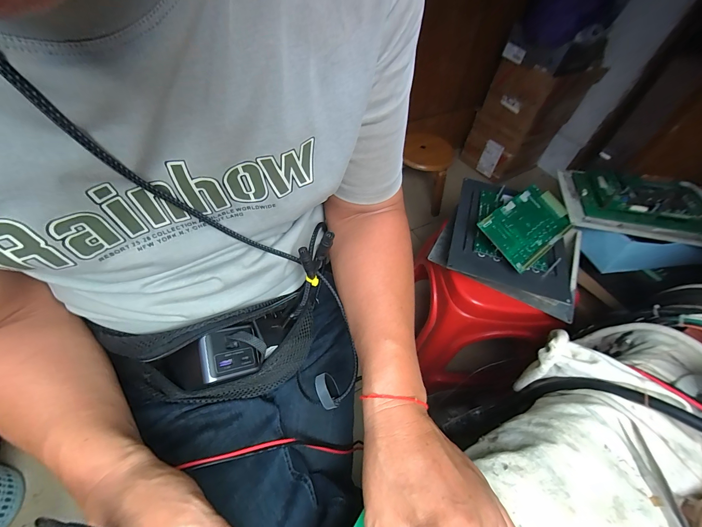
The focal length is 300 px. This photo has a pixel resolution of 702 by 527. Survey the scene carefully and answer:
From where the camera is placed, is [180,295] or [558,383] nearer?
[180,295]

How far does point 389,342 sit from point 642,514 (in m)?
0.247

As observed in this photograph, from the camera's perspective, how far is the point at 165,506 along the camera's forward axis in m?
0.190

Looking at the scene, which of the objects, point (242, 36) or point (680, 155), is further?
point (680, 155)

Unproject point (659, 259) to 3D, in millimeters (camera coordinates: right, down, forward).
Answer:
(610, -9, 590)

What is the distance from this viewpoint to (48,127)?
0.145 m

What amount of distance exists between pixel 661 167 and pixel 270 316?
0.986 m

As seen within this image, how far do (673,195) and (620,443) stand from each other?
1.916 ft

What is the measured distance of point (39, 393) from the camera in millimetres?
239

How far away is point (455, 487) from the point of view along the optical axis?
0.613 feet

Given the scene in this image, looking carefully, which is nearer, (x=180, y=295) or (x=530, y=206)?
(x=180, y=295)

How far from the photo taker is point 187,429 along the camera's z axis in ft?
1.018

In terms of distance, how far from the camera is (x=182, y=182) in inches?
7.93

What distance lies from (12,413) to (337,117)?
0.335m

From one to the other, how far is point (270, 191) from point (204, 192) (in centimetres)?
4.6

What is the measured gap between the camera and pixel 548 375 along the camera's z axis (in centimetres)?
37.0

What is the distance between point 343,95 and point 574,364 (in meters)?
0.365

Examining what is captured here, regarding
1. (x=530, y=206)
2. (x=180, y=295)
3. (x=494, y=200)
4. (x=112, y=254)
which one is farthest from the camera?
(x=494, y=200)

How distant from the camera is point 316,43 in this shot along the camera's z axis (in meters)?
0.175

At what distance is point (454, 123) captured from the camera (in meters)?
1.443

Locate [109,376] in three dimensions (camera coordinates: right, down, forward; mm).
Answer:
(-229, 107, 282)

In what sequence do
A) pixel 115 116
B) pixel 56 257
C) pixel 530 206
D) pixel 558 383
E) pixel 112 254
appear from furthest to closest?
pixel 530 206, pixel 558 383, pixel 112 254, pixel 56 257, pixel 115 116

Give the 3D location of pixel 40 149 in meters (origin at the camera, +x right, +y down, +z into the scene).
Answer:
(-0.157, -0.058, 0.151)
